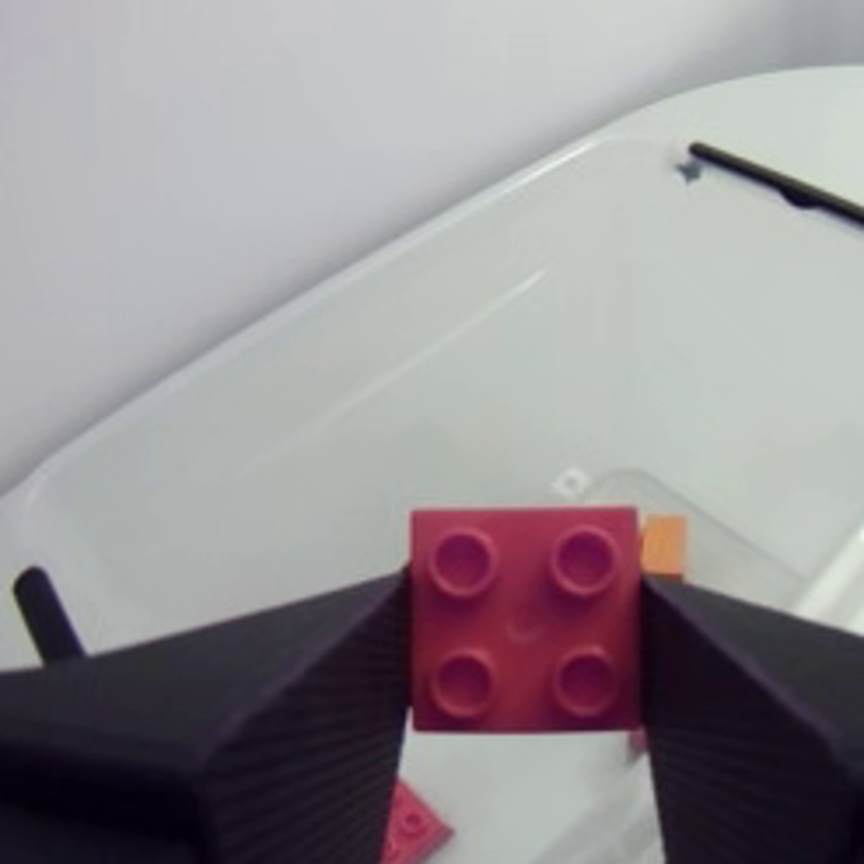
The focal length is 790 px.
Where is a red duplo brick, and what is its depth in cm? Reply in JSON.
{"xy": [526, 624], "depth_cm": 9.9}
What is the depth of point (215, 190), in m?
0.493
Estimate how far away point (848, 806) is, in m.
0.040
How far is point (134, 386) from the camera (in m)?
0.509
